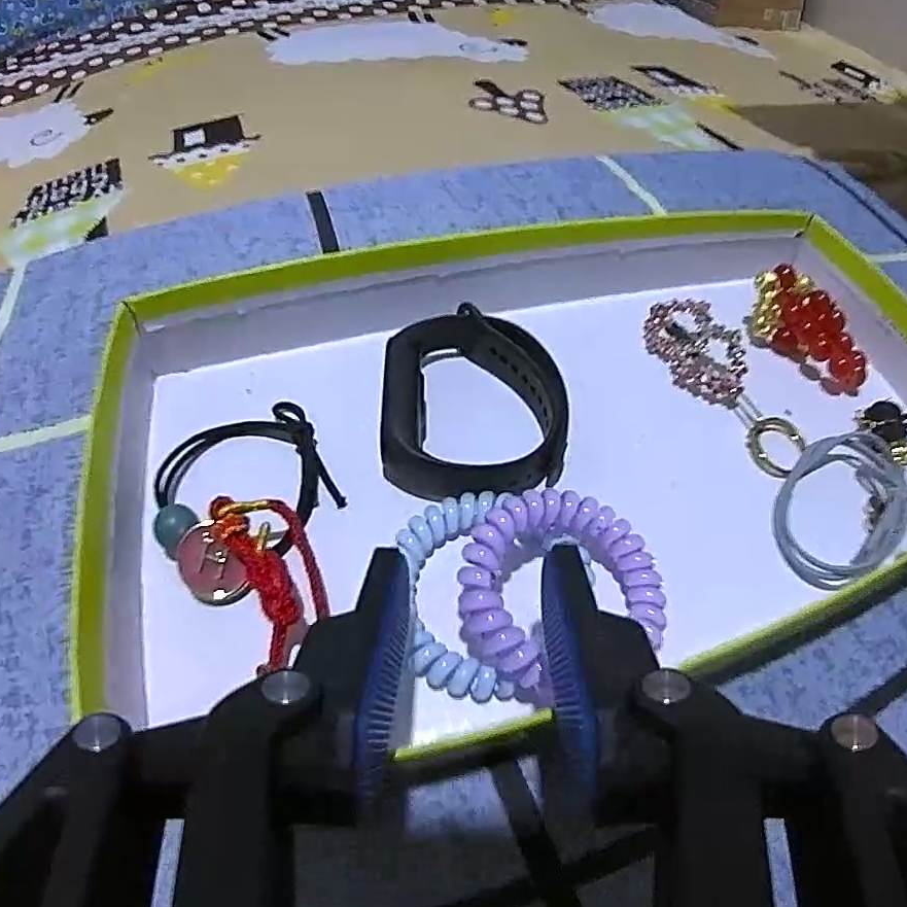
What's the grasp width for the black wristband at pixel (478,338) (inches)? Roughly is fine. Approx. 2 inches
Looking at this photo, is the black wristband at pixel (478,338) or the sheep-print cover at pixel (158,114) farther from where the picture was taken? The sheep-print cover
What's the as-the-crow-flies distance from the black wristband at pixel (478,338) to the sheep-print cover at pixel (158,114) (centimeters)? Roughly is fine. Approx. 58 centimeters
